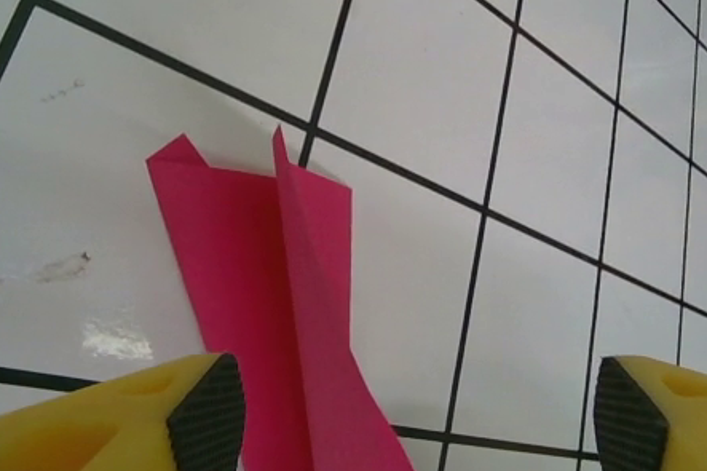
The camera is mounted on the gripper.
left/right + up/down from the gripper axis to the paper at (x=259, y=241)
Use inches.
2.1 in left, 2.0 in down

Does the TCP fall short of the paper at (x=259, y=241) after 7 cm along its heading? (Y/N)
Y

